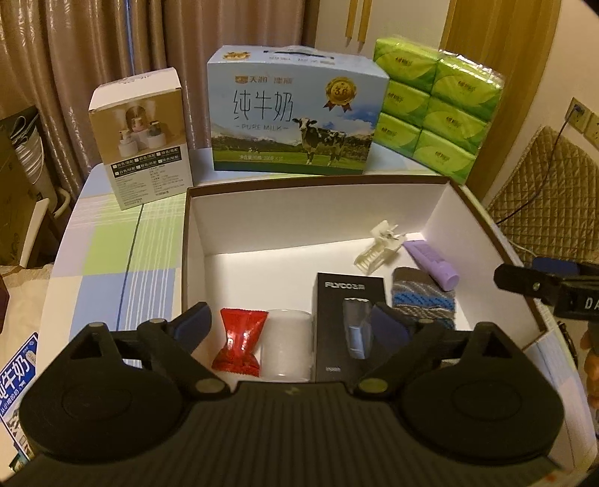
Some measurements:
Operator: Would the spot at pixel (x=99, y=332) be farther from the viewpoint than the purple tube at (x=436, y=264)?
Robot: no
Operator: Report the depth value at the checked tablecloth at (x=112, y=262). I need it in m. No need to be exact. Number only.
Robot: 0.34
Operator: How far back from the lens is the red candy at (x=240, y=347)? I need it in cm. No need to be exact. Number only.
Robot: 26
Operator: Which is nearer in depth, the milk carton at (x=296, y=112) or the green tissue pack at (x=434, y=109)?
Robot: milk carton
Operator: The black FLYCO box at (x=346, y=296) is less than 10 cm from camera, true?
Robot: no
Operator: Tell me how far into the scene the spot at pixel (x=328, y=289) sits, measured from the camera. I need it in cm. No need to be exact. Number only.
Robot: 30
